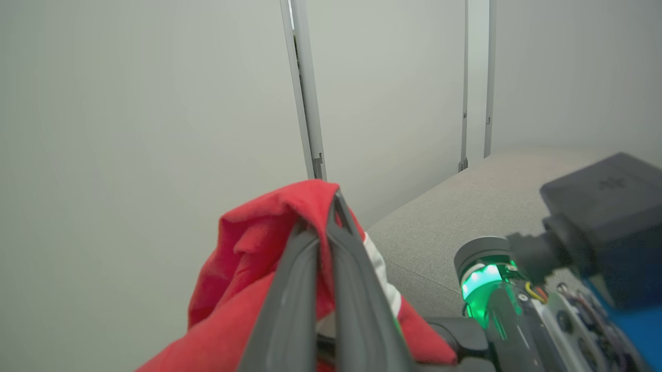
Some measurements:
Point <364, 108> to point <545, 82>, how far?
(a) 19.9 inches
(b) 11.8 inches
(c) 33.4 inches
(c)
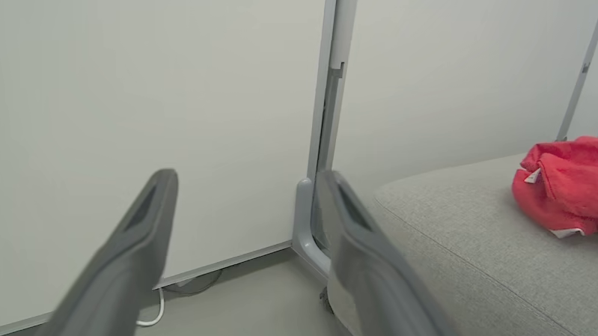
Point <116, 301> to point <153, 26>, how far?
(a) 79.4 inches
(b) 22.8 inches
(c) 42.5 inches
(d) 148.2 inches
(b)
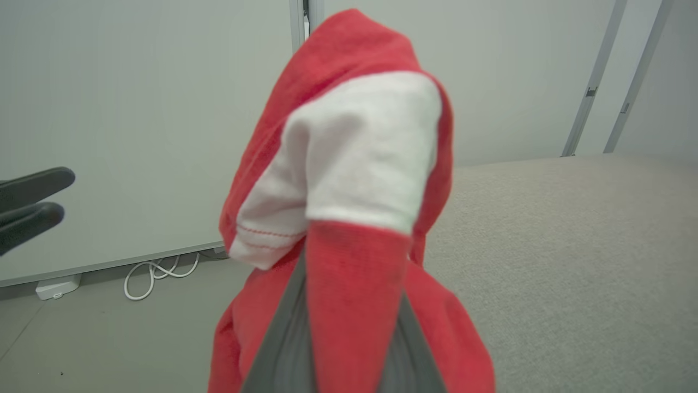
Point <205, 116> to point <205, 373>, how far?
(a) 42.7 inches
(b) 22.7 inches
(b)
